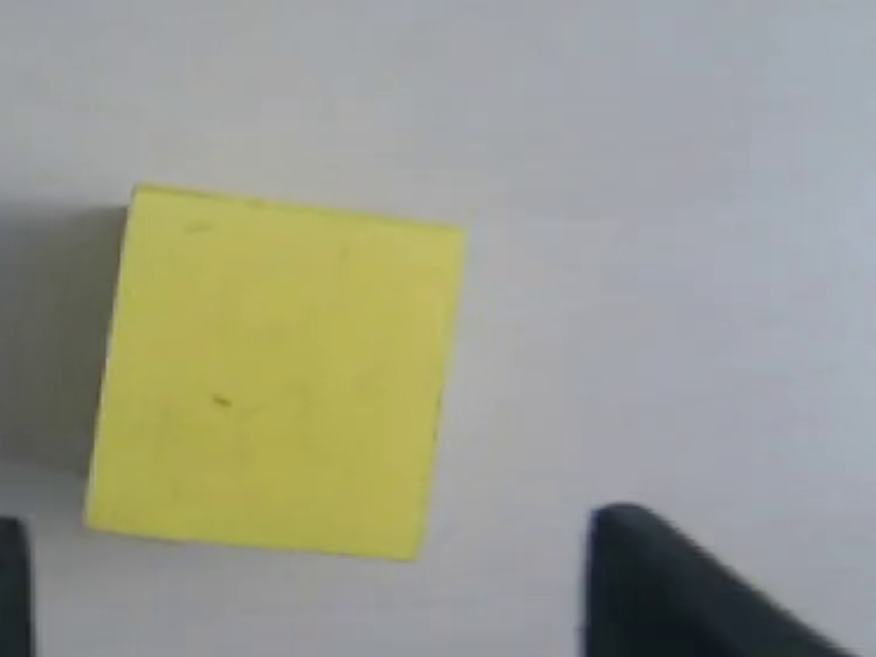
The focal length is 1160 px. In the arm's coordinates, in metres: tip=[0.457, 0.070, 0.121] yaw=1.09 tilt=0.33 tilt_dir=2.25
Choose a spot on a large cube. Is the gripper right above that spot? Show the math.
Large cube: pixel (281, 333)
Where the gripper would land: (230, 439)
Error right in the image ~ 0.009 m
Error up in the image ~ 0.019 m
Image right, in the arm's axes = (cos(yaw), sin(yaw)) = (cos(1.09), sin(1.09)) = (0.462, 0.887)
Image up, in the arm's axes = (-sin(yaw), cos(yaw)) = (-0.887, 0.462)
Move = error right * image right + error up * image up = 0.009 * (0.462, 0.887) + 0.019 * (-0.887, 0.462) = (-0.013, 0.017) m
Target = tip + move = (0.457, 0.070) + (-0.013, 0.017) = (0.444, 0.087) m
Distance to move = sqrt((-0.013)**2 + 0.017**2) = 0.021 m
Lined up (within 0.02 m)? 0.021 >= 0.02, so no
